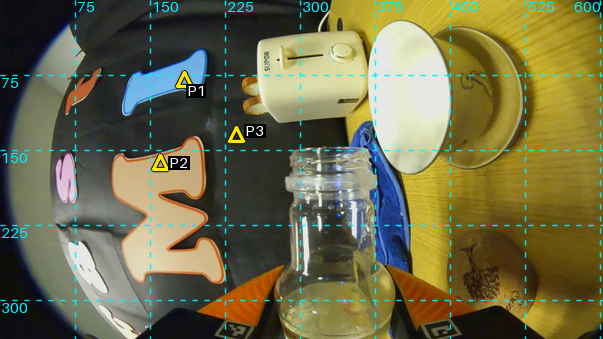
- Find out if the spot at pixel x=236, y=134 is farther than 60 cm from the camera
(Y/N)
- N.
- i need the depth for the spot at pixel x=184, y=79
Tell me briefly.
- The spot at pixel x=184, y=79 sits about 46.6 cm away.
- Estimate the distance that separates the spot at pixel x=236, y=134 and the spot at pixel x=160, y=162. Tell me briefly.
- Best guess: 19.6 cm.
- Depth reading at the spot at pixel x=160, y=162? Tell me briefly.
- I'd say 43.6 cm.
